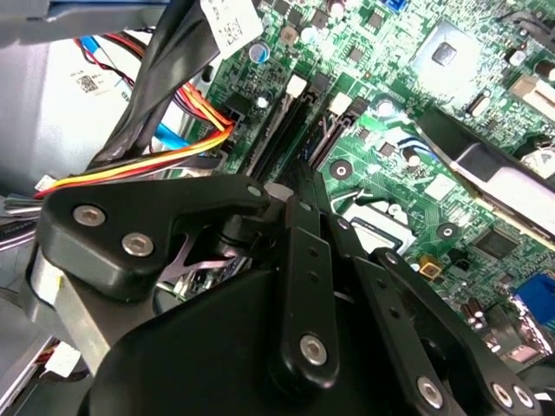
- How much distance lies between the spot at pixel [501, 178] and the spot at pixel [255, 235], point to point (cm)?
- 8.1cm.
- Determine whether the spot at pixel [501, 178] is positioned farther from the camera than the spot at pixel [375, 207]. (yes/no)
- No.
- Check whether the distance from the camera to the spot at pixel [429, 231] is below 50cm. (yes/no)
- Yes.
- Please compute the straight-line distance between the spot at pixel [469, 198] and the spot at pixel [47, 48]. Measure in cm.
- 24.6cm.
